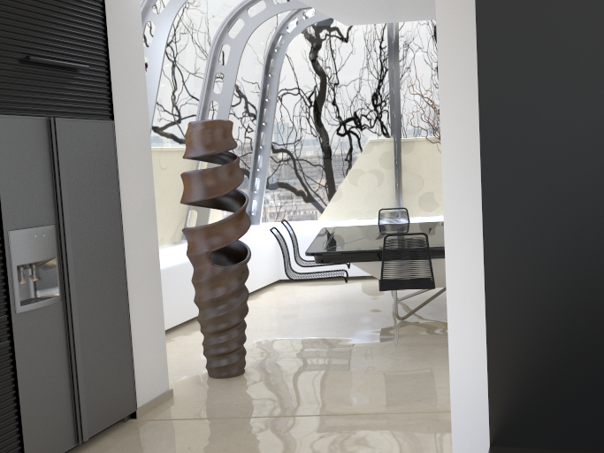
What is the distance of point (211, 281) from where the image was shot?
5.45m

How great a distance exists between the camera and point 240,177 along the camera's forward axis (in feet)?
18.1

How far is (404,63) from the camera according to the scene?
9546mm

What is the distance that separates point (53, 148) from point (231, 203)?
190 cm

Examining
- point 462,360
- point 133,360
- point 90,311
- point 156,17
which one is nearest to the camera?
point 462,360

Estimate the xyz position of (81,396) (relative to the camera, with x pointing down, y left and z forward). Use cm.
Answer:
(92, 119, 423)

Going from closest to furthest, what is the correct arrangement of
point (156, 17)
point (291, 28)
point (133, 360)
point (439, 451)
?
point (439, 451) → point (133, 360) → point (156, 17) → point (291, 28)

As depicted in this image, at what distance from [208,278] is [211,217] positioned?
3.72 m

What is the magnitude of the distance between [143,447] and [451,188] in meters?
2.32

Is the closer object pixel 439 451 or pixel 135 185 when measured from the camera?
pixel 439 451

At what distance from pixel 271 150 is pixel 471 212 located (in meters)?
7.13

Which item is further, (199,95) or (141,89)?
(199,95)

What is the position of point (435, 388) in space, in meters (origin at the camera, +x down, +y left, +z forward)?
(1.05, -0.86, 5.04)

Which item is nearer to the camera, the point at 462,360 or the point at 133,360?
the point at 462,360

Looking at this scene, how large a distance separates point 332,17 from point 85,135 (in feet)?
13.2

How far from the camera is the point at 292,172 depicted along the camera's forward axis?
10139 mm

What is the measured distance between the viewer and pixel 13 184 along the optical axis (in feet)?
12.5

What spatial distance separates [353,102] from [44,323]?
6426mm

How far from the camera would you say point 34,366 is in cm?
389

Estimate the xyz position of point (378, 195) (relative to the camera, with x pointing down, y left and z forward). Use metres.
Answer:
(-0.39, -0.98, 10.12)

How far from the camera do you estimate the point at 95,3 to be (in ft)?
14.8

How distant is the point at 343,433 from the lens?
169 inches

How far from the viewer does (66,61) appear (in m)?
4.24
